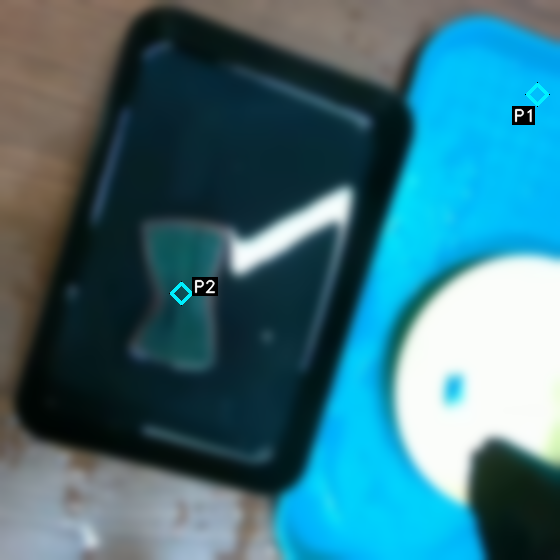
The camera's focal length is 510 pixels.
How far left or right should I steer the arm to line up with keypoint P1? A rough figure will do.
23 cm right.
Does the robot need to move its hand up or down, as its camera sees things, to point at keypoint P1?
Up.
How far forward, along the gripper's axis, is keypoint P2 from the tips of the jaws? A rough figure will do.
Around 21 cm.
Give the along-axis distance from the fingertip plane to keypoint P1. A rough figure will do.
Around 32 cm.
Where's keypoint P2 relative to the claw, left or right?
Left.
